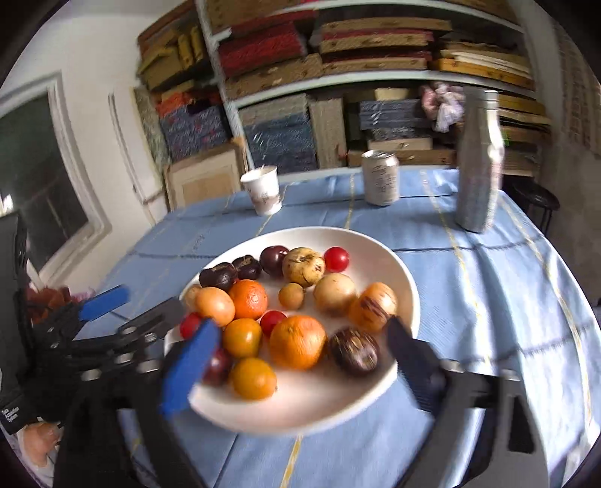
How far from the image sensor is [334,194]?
465mm

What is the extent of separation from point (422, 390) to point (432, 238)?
27.5 cm

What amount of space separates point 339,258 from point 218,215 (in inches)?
14.76

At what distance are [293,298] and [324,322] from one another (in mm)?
40

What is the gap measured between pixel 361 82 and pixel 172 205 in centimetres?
142.3

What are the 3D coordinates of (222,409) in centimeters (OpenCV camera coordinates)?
(-6.2, 12.0, 14.4)

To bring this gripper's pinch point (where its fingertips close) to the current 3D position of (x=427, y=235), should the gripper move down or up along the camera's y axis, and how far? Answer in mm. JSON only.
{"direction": "up", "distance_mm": 65}

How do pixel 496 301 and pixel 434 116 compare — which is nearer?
pixel 496 301

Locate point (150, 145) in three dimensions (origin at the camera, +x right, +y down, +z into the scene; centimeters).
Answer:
(-105.4, -76.7, 121.6)

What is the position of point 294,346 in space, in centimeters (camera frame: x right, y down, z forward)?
(-0.6, 6.8, 16.4)

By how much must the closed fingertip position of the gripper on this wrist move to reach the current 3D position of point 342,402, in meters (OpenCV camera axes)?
(0.027, 0.067, 0.010)

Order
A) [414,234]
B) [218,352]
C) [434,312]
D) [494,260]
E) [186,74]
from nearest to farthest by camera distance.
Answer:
[218,352]
[434,312]
[494,260]
[414,234]
[186,74]

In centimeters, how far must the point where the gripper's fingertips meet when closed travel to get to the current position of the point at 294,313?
11.2

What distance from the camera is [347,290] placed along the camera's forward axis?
0.212 m

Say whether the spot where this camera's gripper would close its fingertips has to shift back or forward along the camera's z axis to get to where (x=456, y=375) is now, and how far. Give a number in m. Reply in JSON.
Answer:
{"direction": "back", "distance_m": 0.068}

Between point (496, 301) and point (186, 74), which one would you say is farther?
point (186, 74)

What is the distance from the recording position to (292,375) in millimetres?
180

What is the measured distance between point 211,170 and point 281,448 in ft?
4.582

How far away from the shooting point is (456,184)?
38.7 centimetres

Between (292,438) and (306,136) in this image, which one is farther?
(306,136)

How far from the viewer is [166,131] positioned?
4.190 feet

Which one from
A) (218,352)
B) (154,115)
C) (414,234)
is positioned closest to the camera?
(218,352)

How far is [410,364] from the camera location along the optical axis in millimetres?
80

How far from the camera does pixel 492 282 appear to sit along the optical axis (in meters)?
0.198

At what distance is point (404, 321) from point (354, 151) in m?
1.196

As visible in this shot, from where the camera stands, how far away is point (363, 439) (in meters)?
0.129

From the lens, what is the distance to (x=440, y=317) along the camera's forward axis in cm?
19.5
